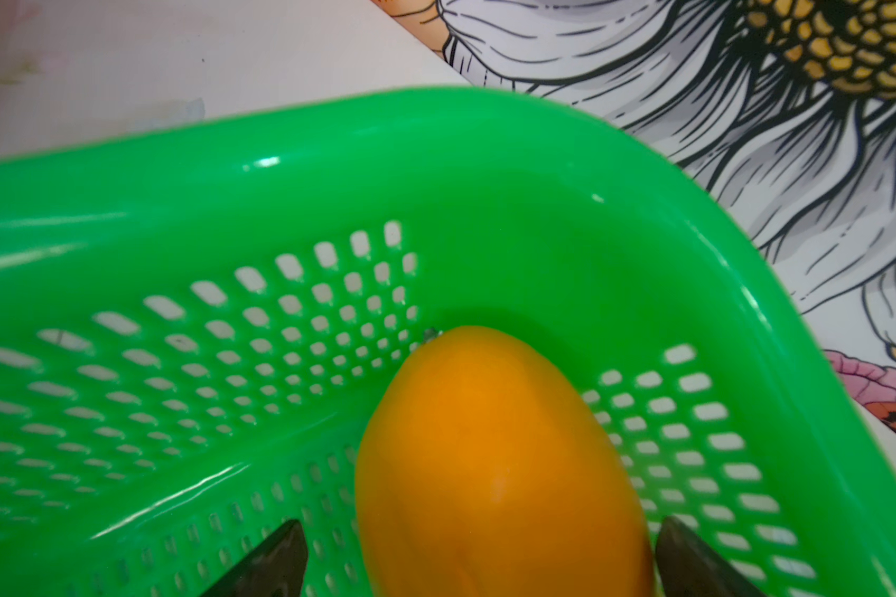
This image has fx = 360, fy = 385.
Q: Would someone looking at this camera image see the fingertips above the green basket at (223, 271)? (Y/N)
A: N
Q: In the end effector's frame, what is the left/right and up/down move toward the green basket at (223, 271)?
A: left 5.3 centimeters, then up 6.6 centimeters
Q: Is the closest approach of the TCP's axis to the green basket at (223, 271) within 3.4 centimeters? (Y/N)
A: N
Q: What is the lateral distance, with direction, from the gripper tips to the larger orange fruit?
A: left 0.4 centimeters
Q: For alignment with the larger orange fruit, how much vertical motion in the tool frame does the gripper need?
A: up 2.7 centimeters
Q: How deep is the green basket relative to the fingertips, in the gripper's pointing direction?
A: roughly 0.7 centimeters
